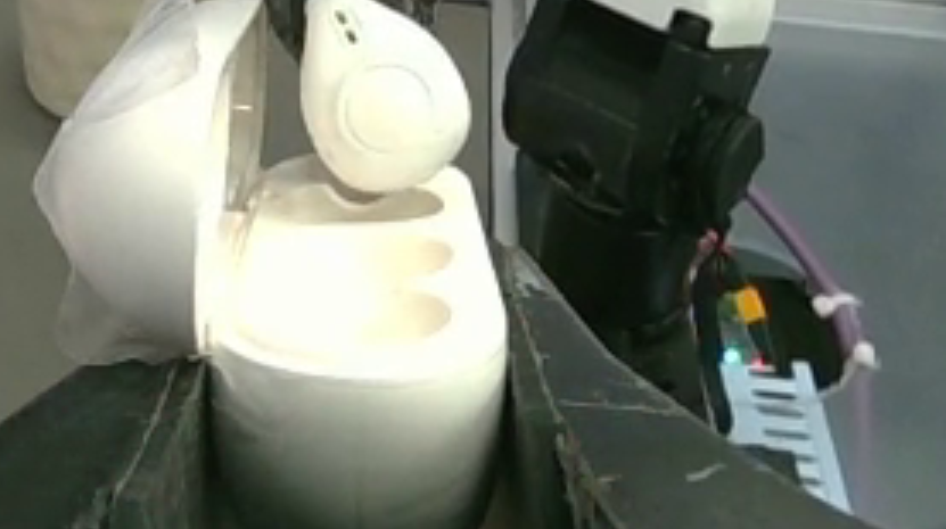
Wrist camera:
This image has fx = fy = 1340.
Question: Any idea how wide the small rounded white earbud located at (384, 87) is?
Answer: 16 mm

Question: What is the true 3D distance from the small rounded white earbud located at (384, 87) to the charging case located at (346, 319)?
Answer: 31 mm

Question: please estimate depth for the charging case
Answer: 106 mm

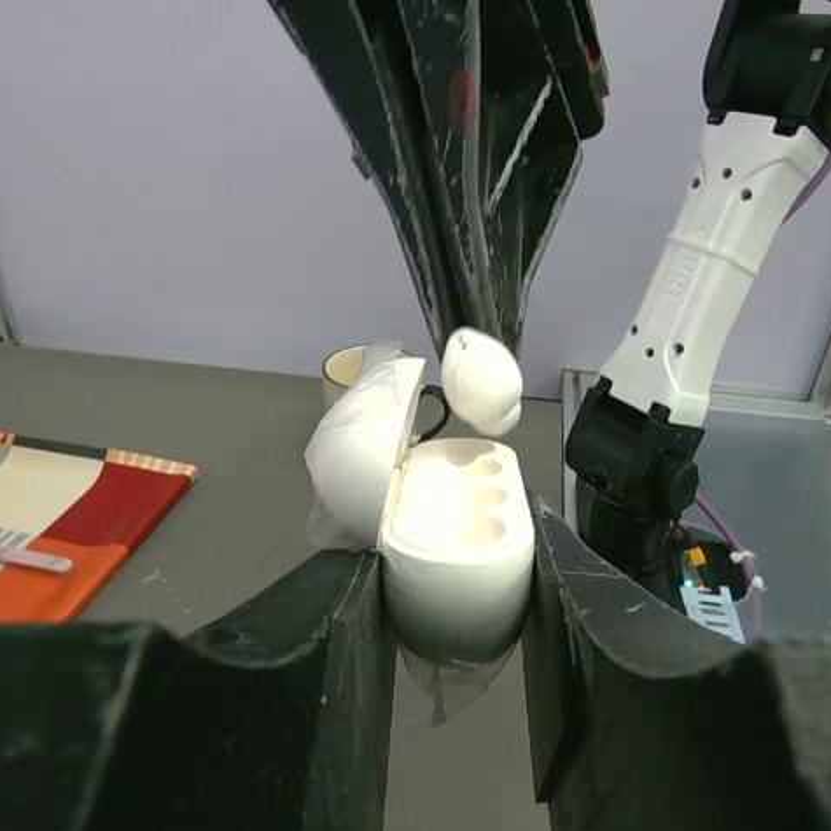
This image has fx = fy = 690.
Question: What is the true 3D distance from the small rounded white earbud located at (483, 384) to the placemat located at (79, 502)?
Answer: 550 mm

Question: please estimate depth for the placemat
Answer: 575 mm

